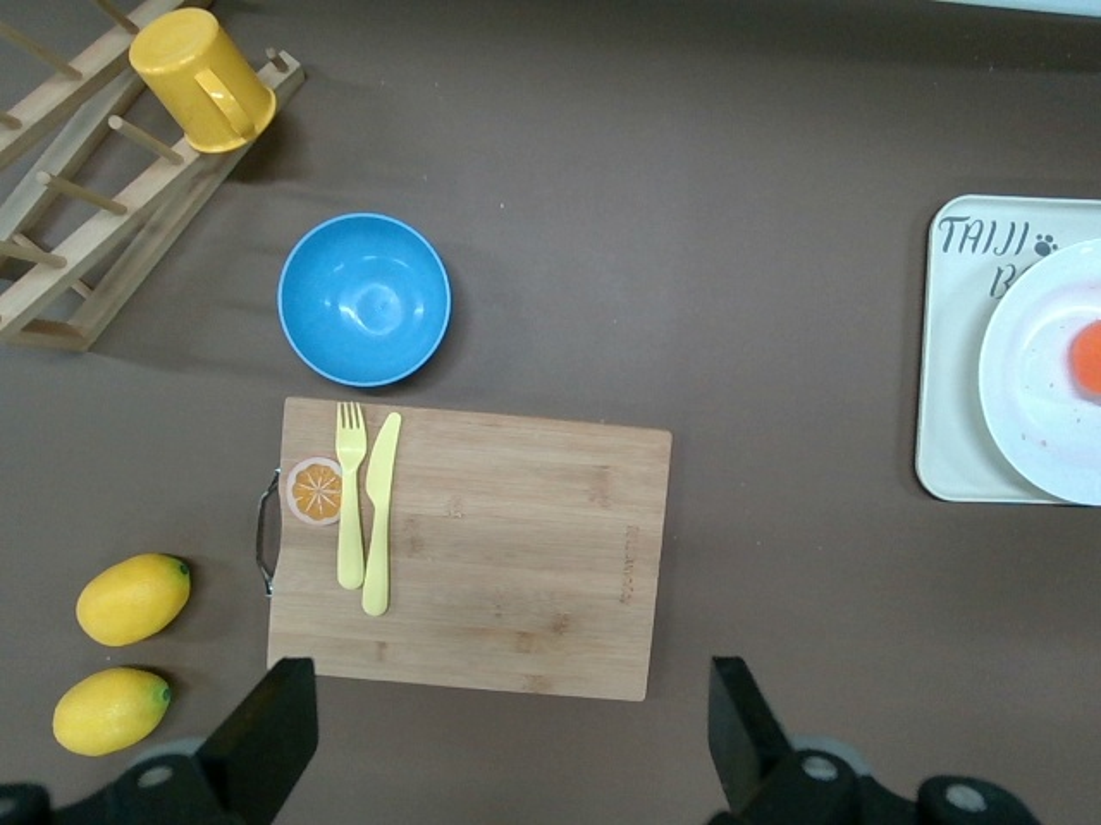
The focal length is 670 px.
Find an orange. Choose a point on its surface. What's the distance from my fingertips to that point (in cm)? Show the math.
Where the fingertips would meet: pixel (514, 671), depth ~ 16.4 cm
Orange: pixel (315, 476), depth ~ 56.2 cm
Ahead = object depth - fingertip depth = 56.2 - 16.4 = 39.8 cm
Right of the fingertips ~ -19.3 cm
Down from the fingertips ~ -1.4 cm
Total distance = sqrt(ahead**2 + right**2 + down**2) = sqrt(39.8**2 + (-19.3)**2 + (-1.4)**2) = 44.3 cm
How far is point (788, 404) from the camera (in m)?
0.58
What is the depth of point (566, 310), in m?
0.58
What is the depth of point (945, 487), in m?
0.58
